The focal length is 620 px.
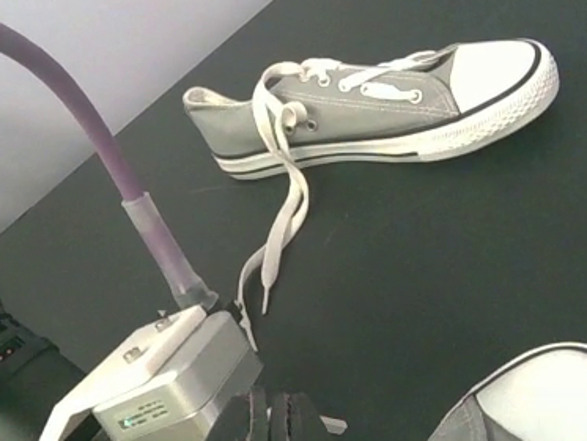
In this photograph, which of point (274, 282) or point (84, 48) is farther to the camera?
point (84, 48)

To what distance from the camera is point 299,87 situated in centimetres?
42.6

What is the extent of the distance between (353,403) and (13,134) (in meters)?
0.48

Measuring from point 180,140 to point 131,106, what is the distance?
0.14 meters

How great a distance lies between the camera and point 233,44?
2.085ft

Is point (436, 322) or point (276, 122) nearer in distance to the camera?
point (436, 322)

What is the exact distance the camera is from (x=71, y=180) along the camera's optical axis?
1.998 feet

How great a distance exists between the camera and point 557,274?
1.084ft

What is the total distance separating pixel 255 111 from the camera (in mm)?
429

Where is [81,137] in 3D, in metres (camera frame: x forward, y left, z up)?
(0.675, 0.238, 0.093)

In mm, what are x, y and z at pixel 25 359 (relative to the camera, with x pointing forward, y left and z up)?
(231, 103, -54)

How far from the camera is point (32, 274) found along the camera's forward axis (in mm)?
539

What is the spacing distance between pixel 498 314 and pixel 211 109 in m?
0.24

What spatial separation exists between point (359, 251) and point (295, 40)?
10.75 inches

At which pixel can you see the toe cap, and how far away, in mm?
[565, 424], 245 mm

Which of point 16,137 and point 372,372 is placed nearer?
point 372,372

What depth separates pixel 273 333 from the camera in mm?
385

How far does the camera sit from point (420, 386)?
1.062ft
